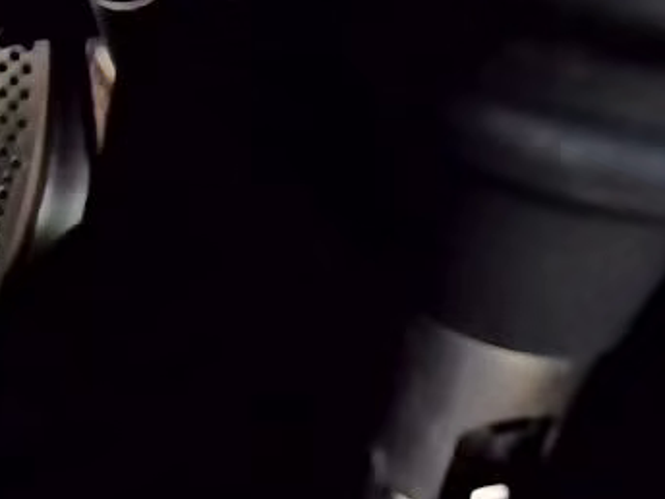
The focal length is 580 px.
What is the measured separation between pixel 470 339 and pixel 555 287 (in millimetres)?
14

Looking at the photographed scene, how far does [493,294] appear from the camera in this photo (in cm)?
8.3

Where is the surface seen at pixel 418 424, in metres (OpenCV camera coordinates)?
(0.013, 0.026, 0.085)

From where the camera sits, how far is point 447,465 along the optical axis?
0.306 ft

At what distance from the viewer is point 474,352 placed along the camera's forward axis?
87 mm

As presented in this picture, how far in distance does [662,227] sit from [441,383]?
0.038 metres

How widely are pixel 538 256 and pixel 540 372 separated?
0.71 inches

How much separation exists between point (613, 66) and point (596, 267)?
0.033 meters

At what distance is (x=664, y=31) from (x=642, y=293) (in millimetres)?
37

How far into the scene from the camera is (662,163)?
0.234ft

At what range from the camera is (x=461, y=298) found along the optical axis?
8.6cm

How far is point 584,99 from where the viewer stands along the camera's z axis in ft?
0.310

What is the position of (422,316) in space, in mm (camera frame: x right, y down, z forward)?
(15, 11, 96)

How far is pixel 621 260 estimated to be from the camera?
0.262ft

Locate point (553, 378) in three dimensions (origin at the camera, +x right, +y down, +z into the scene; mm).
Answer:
(33, 20, 88)

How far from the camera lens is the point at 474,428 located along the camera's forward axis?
0.091m

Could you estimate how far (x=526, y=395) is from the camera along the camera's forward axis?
0.291ft
